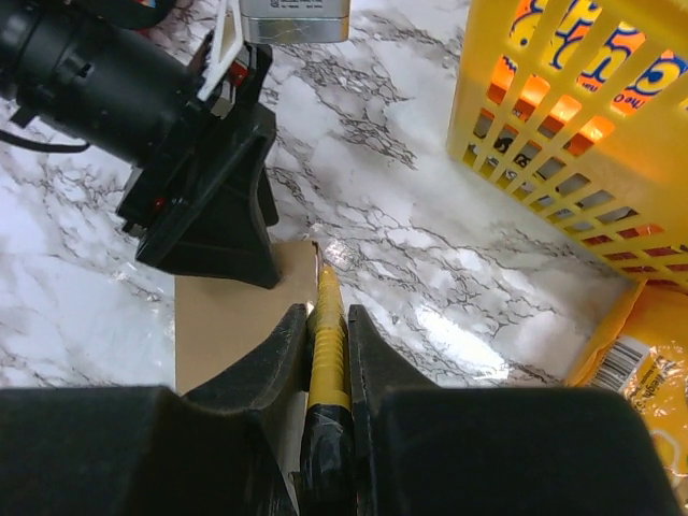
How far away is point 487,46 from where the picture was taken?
0.574 feet

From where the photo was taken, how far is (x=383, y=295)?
320mm

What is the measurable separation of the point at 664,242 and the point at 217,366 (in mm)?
264

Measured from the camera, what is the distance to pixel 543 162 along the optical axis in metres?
0.230

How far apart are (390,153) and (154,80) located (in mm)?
190

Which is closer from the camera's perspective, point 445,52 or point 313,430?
point 313,430

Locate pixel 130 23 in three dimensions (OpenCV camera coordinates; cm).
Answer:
(-9.3, -10.1, 17.9)

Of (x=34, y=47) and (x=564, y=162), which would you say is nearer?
(x=34, y=47)

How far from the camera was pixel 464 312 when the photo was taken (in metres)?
0.316

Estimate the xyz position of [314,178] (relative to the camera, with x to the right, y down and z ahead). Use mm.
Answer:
(-26, -64, 332)

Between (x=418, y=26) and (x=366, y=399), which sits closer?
(x=366, y=399)

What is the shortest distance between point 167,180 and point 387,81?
211 mm

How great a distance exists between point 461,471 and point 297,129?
332 millimetres

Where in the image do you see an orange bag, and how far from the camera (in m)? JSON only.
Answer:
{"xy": [645, 367], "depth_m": 0.250}

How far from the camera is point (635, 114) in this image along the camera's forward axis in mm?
153

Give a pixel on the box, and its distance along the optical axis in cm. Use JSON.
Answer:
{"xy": [227, 334], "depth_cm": 26.7}

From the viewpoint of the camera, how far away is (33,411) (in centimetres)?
3.4

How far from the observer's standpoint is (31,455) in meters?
0.032

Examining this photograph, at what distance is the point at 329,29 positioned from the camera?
0.167m
